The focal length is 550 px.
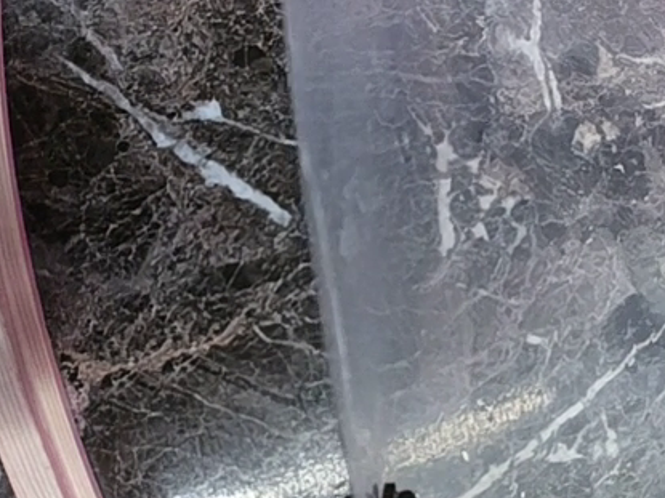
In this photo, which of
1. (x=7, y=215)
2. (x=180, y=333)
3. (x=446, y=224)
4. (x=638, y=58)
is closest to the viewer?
(x=7, y=215)

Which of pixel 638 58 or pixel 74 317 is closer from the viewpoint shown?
pixel 74 317

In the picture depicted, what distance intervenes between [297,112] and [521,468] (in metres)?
0.158

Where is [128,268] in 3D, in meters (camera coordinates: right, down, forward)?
(-0.060, 0.006, 0.154)

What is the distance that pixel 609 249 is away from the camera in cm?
20.4

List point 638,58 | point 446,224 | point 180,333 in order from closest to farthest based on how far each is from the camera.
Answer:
point 180,333
point 446,224
point 638,58

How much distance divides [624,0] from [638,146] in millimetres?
67

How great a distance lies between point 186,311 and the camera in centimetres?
16.0

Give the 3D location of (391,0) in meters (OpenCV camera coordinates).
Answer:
(0.019, -0.084, 0.172)

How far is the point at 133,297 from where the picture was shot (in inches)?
6.10

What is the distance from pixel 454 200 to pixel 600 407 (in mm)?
114

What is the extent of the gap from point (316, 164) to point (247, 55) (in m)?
0.040

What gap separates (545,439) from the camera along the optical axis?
0.656ft

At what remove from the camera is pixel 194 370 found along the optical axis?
0.161 meters

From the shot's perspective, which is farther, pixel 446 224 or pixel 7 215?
pixel 446 224

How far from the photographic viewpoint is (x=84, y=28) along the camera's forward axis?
146mm

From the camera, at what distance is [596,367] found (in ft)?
0.675

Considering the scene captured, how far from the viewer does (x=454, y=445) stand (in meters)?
0.187

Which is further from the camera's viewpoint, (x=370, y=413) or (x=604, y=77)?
(x=604, y=77)

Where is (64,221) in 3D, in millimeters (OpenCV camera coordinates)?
(-78, -7, 148)

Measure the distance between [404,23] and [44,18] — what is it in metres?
0.117

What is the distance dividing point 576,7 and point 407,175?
0.108m

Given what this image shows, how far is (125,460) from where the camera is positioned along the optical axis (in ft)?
0.510
